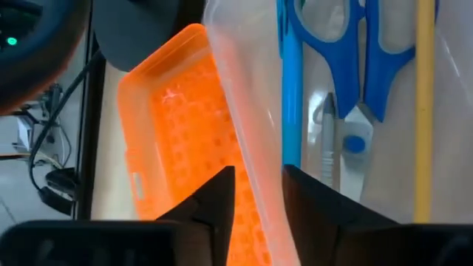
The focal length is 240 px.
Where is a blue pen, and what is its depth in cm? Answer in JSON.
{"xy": [291, 96], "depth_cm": 15.6}
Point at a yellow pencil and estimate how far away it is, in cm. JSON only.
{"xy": [423, 111], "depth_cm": 12.1}
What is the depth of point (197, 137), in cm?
22.5
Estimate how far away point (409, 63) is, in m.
0.133
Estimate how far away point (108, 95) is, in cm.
31.4
